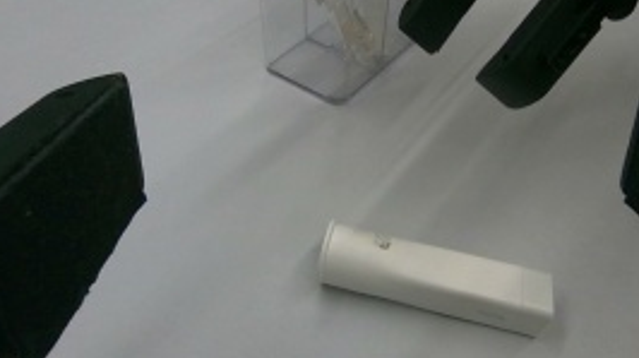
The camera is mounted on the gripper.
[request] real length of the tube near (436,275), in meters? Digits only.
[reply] 0.09
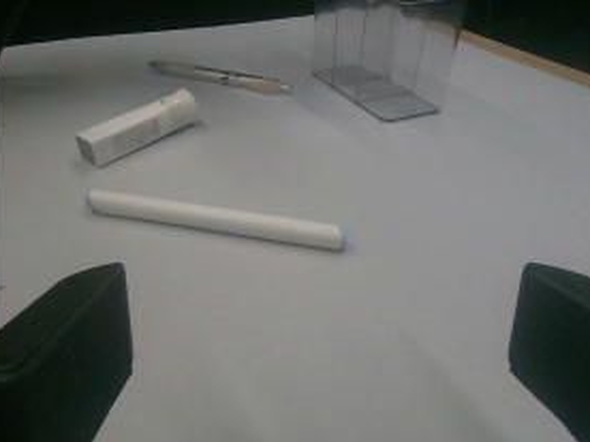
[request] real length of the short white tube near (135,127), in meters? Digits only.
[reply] 0.09
